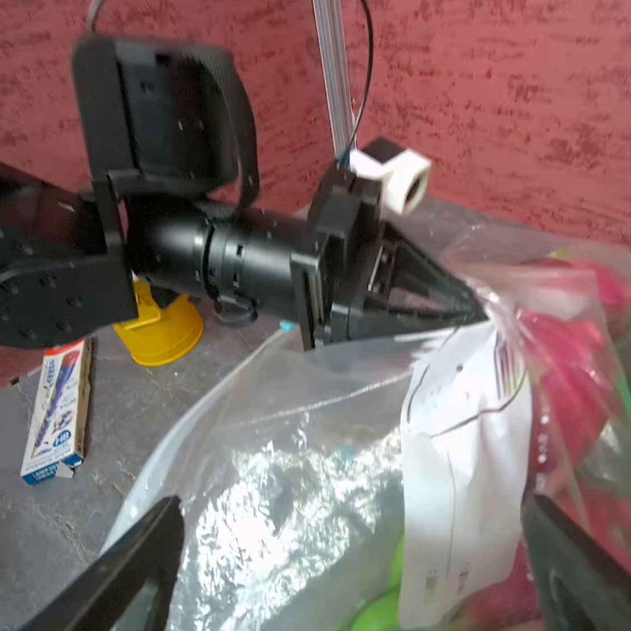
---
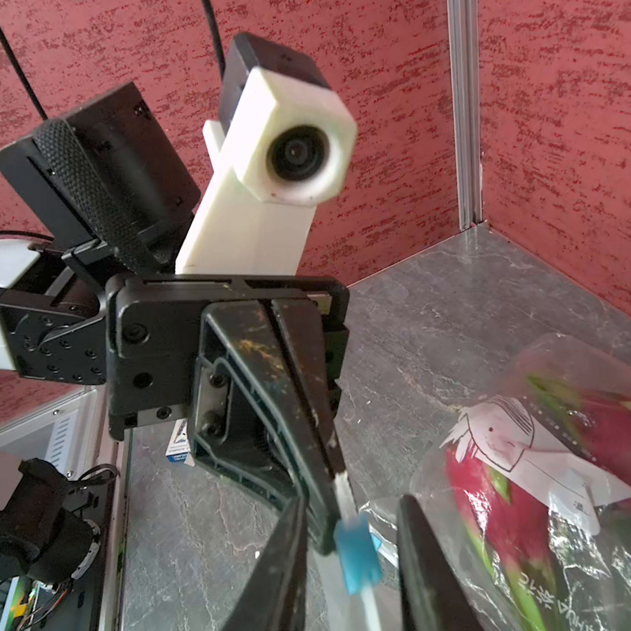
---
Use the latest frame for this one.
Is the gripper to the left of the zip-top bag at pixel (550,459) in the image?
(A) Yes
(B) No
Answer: (A) Yes
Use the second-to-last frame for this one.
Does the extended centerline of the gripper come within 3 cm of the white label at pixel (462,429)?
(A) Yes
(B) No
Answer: (B) No
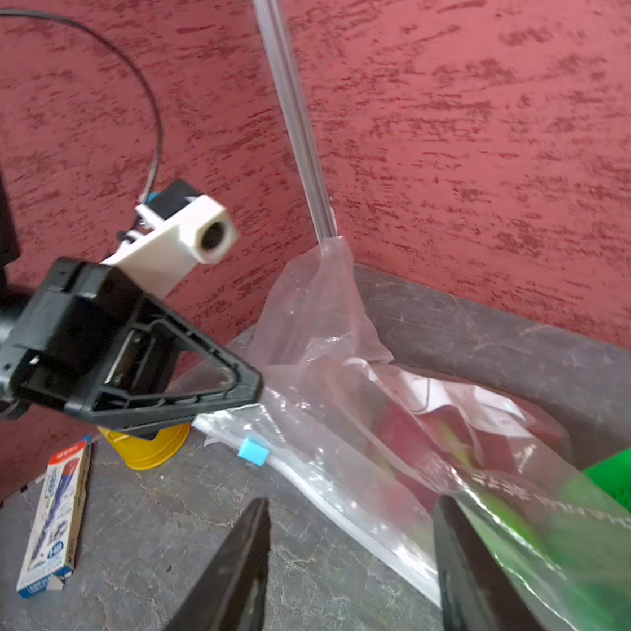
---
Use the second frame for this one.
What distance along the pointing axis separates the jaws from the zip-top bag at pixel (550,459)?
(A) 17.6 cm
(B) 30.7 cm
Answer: (A) 17.6 cm
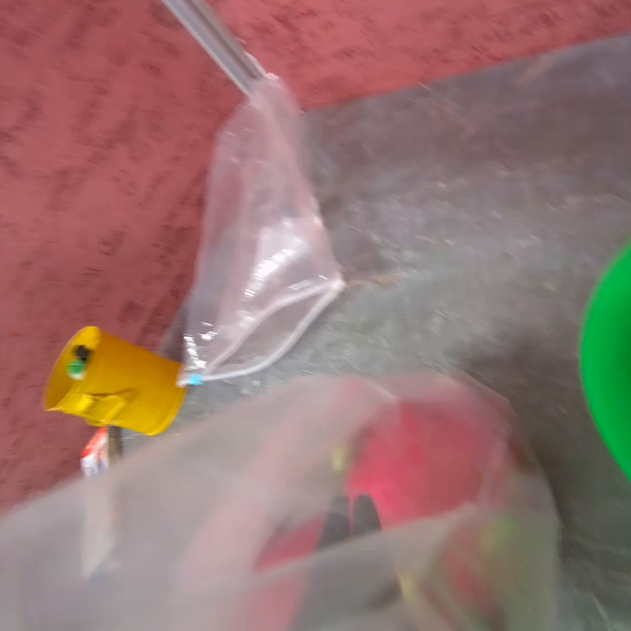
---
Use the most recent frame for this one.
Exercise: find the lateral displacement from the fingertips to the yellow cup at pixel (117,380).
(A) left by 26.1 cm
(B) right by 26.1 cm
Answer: (A) left by 26.1 cm
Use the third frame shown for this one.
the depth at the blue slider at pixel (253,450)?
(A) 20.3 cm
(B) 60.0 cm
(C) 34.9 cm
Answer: (A) 20.3 cm
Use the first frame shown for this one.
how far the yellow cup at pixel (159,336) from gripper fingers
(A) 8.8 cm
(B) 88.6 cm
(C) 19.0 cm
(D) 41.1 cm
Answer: (D) 41.1 cm
